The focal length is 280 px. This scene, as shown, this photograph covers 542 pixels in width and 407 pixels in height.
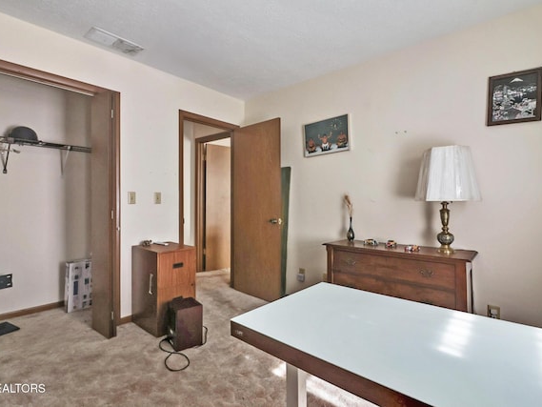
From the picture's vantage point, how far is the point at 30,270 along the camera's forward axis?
290 centimetres

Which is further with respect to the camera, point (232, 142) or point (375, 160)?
point (232, 142)

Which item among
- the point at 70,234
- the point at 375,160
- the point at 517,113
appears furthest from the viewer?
the point at 70,234

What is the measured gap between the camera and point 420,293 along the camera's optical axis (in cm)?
204

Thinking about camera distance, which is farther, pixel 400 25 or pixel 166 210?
pixel 166 210

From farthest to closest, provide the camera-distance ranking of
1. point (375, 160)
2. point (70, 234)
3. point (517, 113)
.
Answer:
1. point (70, 234)
2. point (375, 160)
3. point (517, 113)

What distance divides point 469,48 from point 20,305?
469 cm

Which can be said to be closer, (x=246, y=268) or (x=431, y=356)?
(x=431, y=356)

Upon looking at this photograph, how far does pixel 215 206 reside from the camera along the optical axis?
4.51 m

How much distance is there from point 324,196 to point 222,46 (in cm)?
174

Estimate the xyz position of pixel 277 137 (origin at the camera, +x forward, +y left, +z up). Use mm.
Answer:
(3110, -72, 723)

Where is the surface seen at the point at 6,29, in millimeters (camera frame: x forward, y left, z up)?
(1985, 1907, 1255)

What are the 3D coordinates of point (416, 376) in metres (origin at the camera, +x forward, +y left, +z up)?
(0.72, -0.37, -0.44)

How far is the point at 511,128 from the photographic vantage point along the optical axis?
204 cm

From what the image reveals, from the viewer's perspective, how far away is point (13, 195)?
2.81 metres

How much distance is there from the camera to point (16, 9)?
75.7 inches

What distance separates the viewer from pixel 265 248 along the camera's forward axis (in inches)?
128

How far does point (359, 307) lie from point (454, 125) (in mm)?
1839

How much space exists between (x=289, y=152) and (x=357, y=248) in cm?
150

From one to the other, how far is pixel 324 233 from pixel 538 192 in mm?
1695

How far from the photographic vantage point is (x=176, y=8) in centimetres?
191

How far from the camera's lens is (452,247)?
7.47 feet

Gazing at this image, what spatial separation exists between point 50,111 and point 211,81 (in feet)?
5.93
